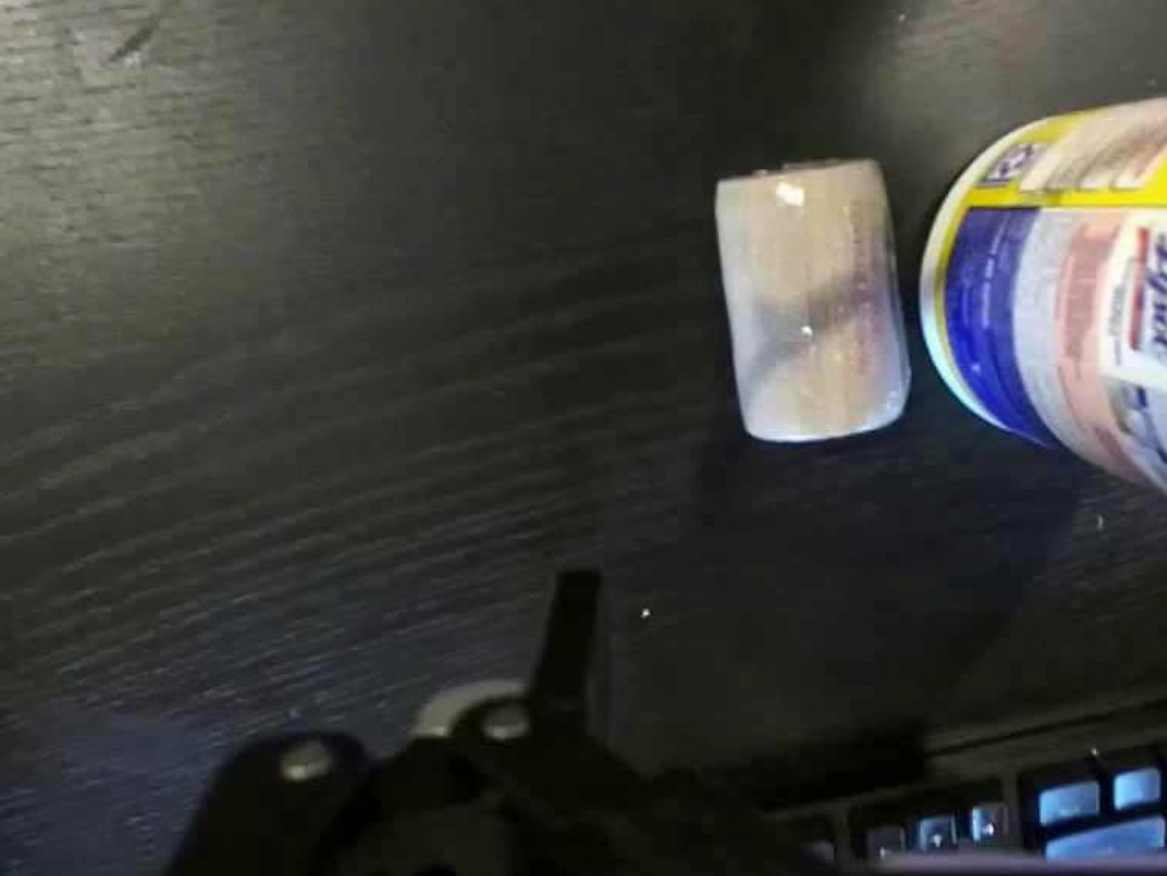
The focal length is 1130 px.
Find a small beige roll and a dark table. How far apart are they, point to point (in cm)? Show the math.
Small beige roll: pixel (812, 300), depth ≈ 34.0 cm
Dark table: pixel (254, 331), depth ≈ 33.3 cm
Difference in the image plane ≈ 16.5 cm
Depth difference = 34.0 − 33.3 = 0.7 cm
Straight-line distance = √(difference in the image plane² + depth difference²) = √(16.5² + 0.7²) = 16.5 cm
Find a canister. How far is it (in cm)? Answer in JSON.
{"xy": [1132, 285], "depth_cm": 24.9}
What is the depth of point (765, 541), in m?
0.380
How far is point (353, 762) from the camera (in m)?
0.109
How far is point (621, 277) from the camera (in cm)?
35.0
